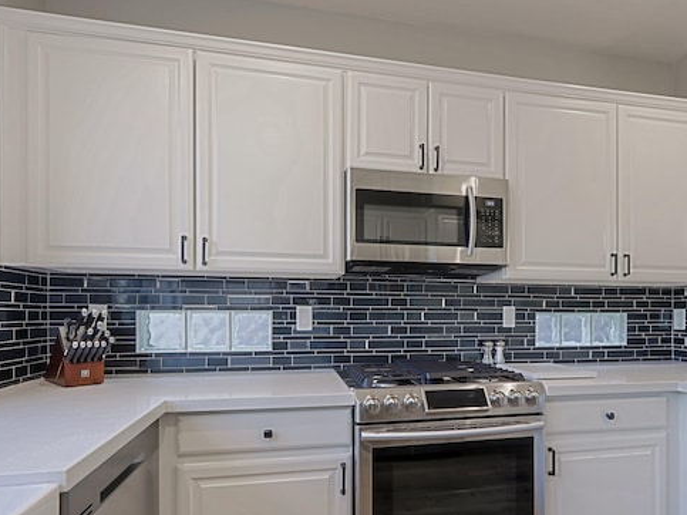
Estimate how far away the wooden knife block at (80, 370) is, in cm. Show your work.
Edges: (47, 365), (104, 365)
Real size ≈ 21.7 cm
Size in the image = 104 − 47 = 57 px
Focal length ≈ 490 px
Depth = focal length × real size ÷ size in the image = 490 × 21.7 ÷ 57 = 186.5 cm
